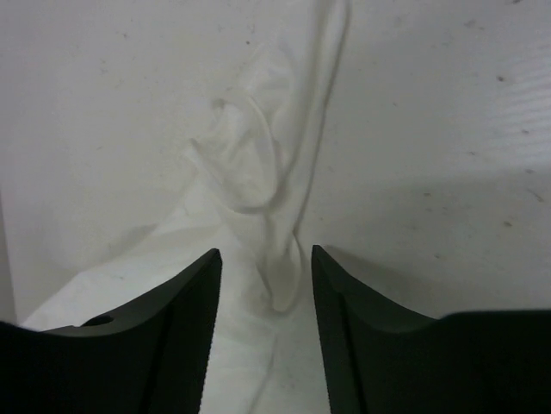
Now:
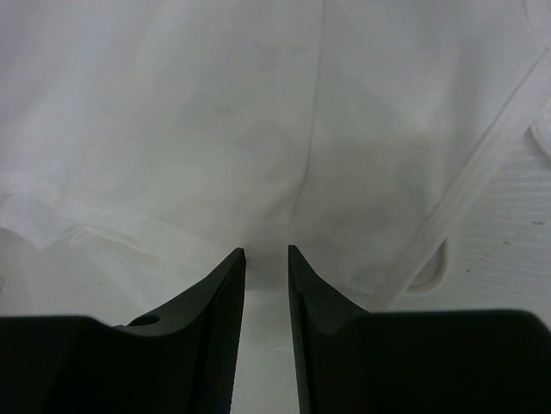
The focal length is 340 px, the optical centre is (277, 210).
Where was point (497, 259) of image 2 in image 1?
out of view
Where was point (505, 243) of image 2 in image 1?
out of view
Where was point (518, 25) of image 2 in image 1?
out of view
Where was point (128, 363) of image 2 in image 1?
on the gripper
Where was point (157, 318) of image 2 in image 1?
on the gripper
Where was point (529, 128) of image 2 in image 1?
out of view
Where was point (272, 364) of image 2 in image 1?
out of view
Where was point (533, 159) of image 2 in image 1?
out of view
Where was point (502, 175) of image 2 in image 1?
out of view
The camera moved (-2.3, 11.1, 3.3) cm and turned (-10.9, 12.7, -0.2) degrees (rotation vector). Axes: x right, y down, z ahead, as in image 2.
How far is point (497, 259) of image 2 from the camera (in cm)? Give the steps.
In image 1: out of view, so can't triangulate
Estimated depth: about 12.3 cm
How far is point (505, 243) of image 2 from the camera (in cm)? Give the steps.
In image 1: out of view, so can't triangulate
Estimated depth: about 12.1 cm
